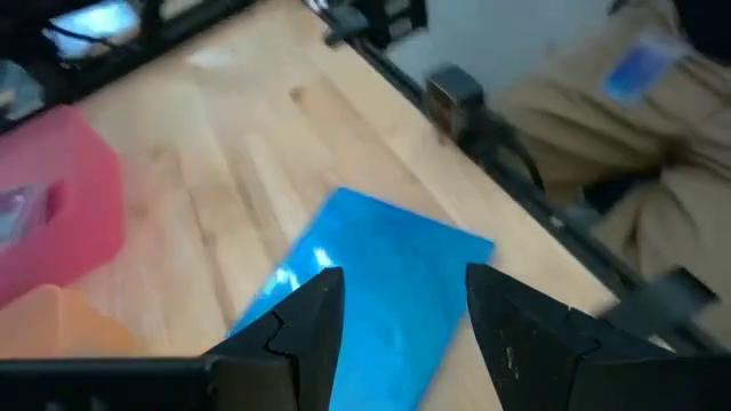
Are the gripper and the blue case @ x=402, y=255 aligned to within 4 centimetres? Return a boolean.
False
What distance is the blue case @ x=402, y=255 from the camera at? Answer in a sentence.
The photo places the blue case @ x=402, y=255 at a depth of 25.9 centimetres.
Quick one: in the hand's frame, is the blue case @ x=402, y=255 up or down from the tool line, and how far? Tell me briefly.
It's 6.3 centimetres down in the gripper's frame.
